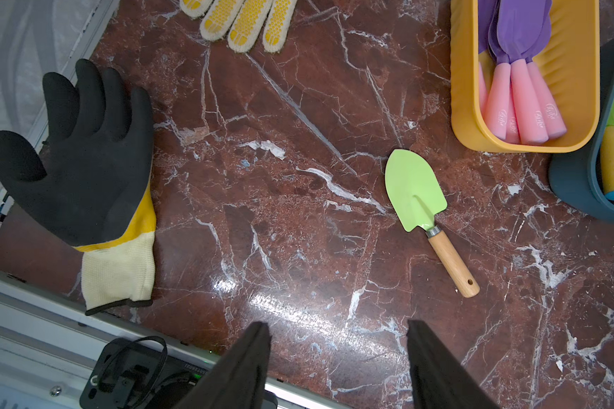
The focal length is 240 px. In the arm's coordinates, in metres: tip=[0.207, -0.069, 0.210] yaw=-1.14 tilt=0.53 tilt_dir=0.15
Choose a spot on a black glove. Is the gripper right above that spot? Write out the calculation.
Black glove: at (87, 153)
Going straight down, the gripper lands at: (311, 248)
Offset right in the image: about -0.225 m
Offset up in the image: about 0.098 m
Image right, in the arm's axes = (cos(yaw), sin(yaw)) = (cos(-1.14), sin(-1.14)) = (0.418, -0.909)
Image up, in the arm's axes = (-sin(yaw), cos(yaw)) = (0.909, 0.418)
Move = offset right * image right + offset up * image up = -0.225 * (0.418, -0.909) + 0.098 * (0.909, 0.418) = (-0.005, 0.245) m
Goal = tip + move = (0.207, -0.069) + (-0.005, 0.245) = (0.202, 0.176) m
Distance to move = sqrt((-0.005)^2 + 0.245^2) = 0.245 m
Lined up (within 0.02 m)? 0.245 >= 0.02, so no
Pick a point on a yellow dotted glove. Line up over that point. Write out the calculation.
Yellow dotted glove: at (242, 14)
Going straight down, the gripper lands at: (311, 248)
Offset right in the image: about -0.083 m
Offset up in the image: about 0.264 m
Image right, in the arm's axes = (cos(yaw), sin(yaw)) = (cos(-1.14), sin(-1.14)) = (0.418, -0.909)
Image up, in the arm's axes = (-sin(yaw), cos(yaw)) = (0.909, 0.418)
Move = offset right * image right + offset up * image up = -0.083 * (0.418, -0.909) + 0.264 * (0.909, 0.418) = (0.205, 0.186) m
Goal = tip + move = (0.207, -0.069) + (0.205, 0.186) = (0.412, 0.117) m
Distance to move = sqrt(0.205^2 + 0.186^2) = 0.277 m
Lined up before the move (within 0.02 m)? 0.277 >= 0.02, so no
